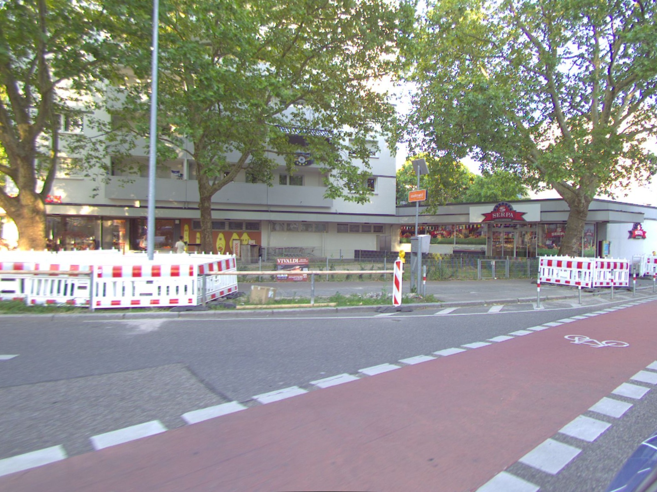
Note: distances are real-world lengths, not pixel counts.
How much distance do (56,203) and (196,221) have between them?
8364 mm

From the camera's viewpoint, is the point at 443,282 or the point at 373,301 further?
the point at 443,282

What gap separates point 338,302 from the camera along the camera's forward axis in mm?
10084

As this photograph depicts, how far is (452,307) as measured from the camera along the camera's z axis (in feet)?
33.2

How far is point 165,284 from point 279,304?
15.9 feet

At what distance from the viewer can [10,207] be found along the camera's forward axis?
14.9 metres

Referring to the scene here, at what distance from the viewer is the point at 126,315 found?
8331 mm

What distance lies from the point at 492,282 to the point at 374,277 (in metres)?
4.56

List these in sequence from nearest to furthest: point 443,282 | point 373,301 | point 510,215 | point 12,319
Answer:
point 12,319 < point 373,301 < point 443,282 < point 510,215

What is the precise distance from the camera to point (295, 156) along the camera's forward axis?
24.6 m

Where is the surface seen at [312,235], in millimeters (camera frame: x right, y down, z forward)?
(-1202, -734, 30196)

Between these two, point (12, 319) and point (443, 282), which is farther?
point (443, 282)

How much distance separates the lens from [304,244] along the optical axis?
30.0 metres

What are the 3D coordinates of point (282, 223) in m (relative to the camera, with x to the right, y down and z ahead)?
(-3.39, -1.58, 29.91)

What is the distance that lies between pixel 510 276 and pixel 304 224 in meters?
16.1

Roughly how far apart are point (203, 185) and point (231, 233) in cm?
662

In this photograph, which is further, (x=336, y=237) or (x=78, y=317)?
(x=336, y=237)

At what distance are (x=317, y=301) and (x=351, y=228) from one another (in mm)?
22018

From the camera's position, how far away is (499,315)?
8.97 meters

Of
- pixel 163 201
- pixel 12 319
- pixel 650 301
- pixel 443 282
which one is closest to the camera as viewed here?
pixel 12 319

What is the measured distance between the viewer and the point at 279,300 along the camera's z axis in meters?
10.1

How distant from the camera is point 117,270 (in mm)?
8811

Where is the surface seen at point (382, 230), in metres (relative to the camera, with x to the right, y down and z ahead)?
(4.33, -1.18, 32.27)
